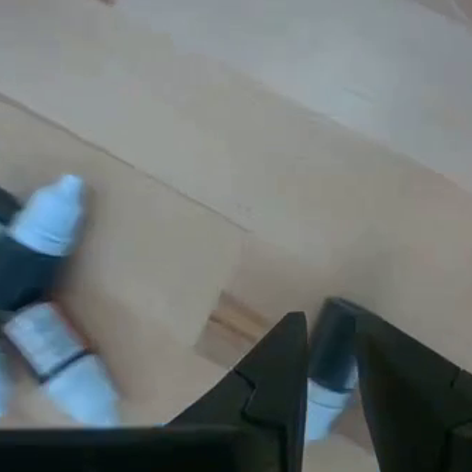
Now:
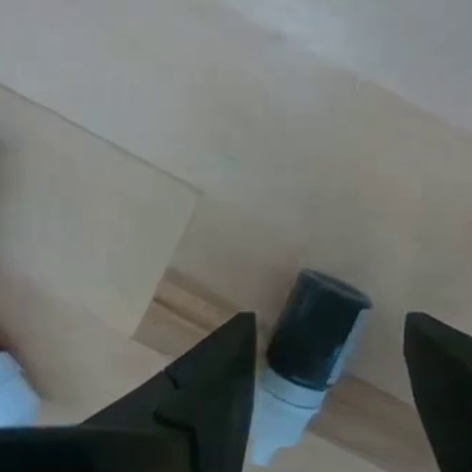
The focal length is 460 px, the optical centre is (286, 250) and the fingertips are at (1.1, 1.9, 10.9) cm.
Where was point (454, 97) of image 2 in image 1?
[457, 161]
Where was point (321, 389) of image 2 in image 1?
[343, 392]
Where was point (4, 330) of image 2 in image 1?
[93, 337]
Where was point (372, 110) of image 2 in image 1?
[390, 172]
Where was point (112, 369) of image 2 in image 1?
[175, 374]
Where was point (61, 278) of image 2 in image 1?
[138, 297]
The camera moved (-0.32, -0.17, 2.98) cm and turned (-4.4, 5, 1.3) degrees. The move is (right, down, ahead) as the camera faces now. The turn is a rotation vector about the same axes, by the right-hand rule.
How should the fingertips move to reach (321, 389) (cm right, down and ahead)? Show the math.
Same point in image 1: (343, 392)
Lens distortion: small
Without the rotation = (343, 392) rotated by (4.4, -5, -1.3) degrees = (305, 352)
Parallax in y = 352 - 389 = -37 px
Pixels from centre = 352 - 250 = 102 px
Depth = (focal length * move down - pixels from centre * move ahead) / parallax = (460 * (-0.17) - 102 * 2.98) / (-37) = (-78.2 - 303.96) / (-37) = -382.16 / (-37) = 10.3 cm
Right of the camera = (x - centre x) * depth / focal length = (321 - 286) * 10.3 / 460 = 0.8 cm
Down from the camera = (y - centre y) * depth / focal length = (389 - 250) * 10.3 / 460 = 3.1 cm
Offset = (right, down, depth) - fingertips = (0.8, 3.1, 10.3) - (1.1, 1.9, 10.9) = (-0.3, 1.2, -0.6) cm
Between the fingers? yes
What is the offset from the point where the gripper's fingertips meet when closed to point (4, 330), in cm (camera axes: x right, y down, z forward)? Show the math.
Same point in image 1: (93, 337)
Lens distortion: small
Without the rotation = (93, 337) rotated by (4.4, -5, -1.3) degrees = (48, 309)
Parallax in x = 48 - 4 = 44 px
Pixels from centre = 48 - 286 = -238 px
Depth = (focal length * move right - pixels from centre * move ahead) / parallax = (460 * (-0.32) - (-238) * 2.98) / 44 = (-147.2 - (-709.24)) / 44 = 562.04 / 44 = 12.8 cm
Right of the camera = (x - centre x) * depth / focal length = (4 - 286) * 12.8 / 460 = -7.8 cm
Down from the camera = (y - centre y) * depth / focal length = (330 - 250) * 12.8 / 460 = 2.2 cm
Offset = (right, down, depth) - fingertips = (-7.8, 2.2, 12.8) - (1.1, 1.9, 10.9) = (-8.9, 0.3, 1.9) cm
Between the fingers? no
